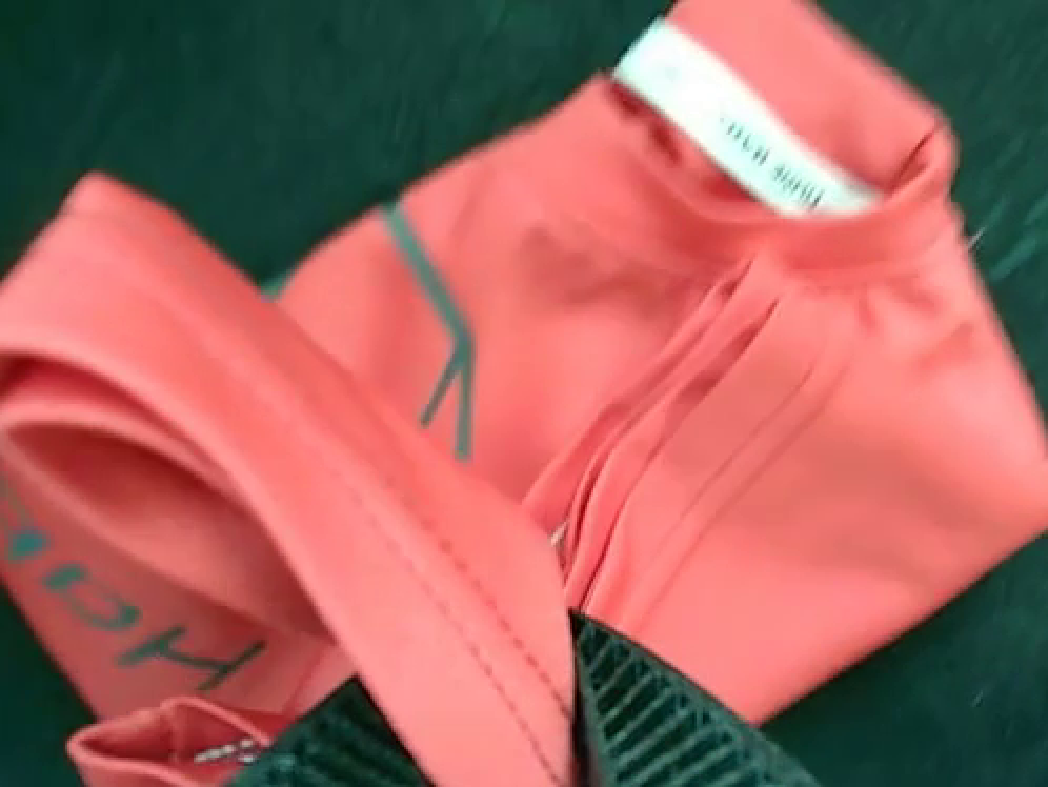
Question: How wide must the gripper open to fit around the white tag at x=680, y=78?
Answer: 15 mm

Question: If you measured the white tag at x=680, y=78 with a tape, what would you get along its longest side?
Answer: 52 mm

Question: What's the depth of the white tag at x=680, y=78 in this frame?
Answer: 188 mm

